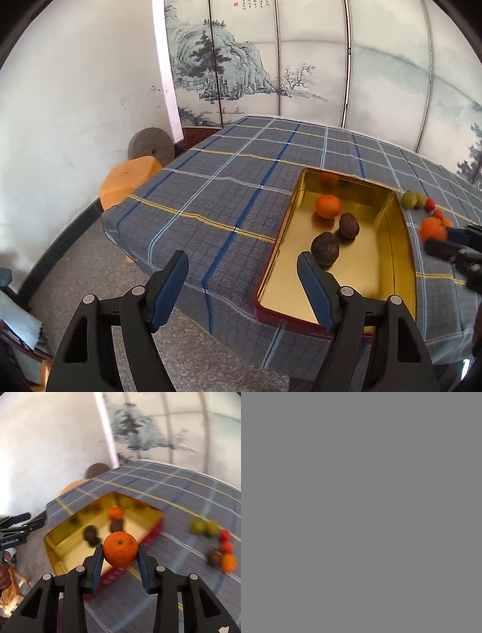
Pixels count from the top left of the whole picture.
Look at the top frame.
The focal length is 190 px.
Q1. Would you say the blue plaid cloth near column 229, row 186 sits under 190mm away from the camera?
A1. No

Q2. is the grey stone disc near column 151, row 147 further away than 2000mm from cam
A2. No

Q3. Let me know the depth of the painted folding screen near column 270, row 60. I need it in mm.
A3. 950mm

Q4. Please tell me the depth of the tray near column 391, row 270 as seen from the camera. I need it in mm.
A4. 181mm

Q5. What's the length of the vector from the orange stool near column 129, row 177 to the blue plaid cloth near column 229, row 186 in mm?
A5. 612mm

Q6. What's the camera depth reading for the orange stool near column 129, row 177 in mm?
A6. 716mm

